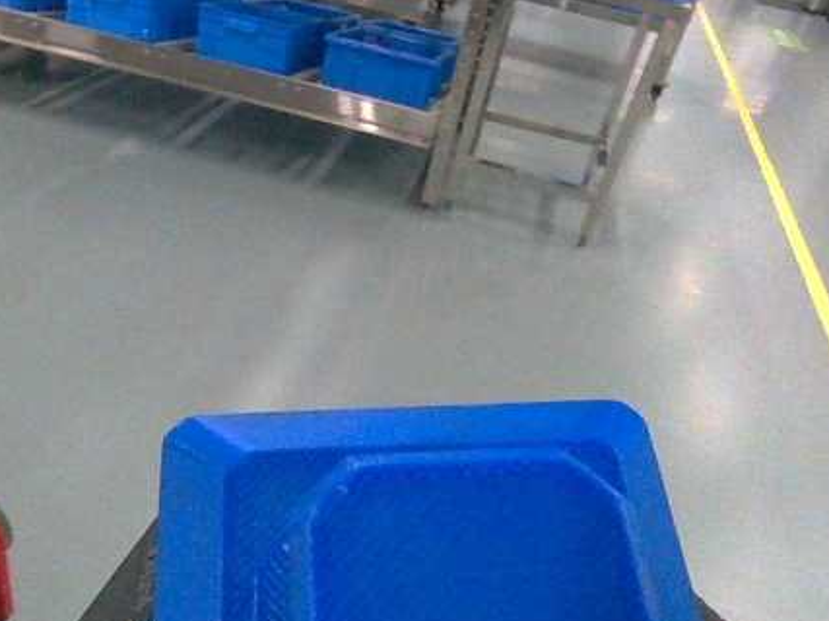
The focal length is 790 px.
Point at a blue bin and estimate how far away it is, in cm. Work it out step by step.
Position in the image: (424, 606)
Edge pixels: (156, 603), (696, 603)
Apparent size = 696 − 156 = 540 px
Actual size ≈ 4.8 cm
Distance = focal length × actual size ÷ apparent size = 790 × 4.8 ÷ 540 = 7.0 cm
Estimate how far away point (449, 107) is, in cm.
246.6
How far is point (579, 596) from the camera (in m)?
0.066
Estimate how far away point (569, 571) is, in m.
0.067
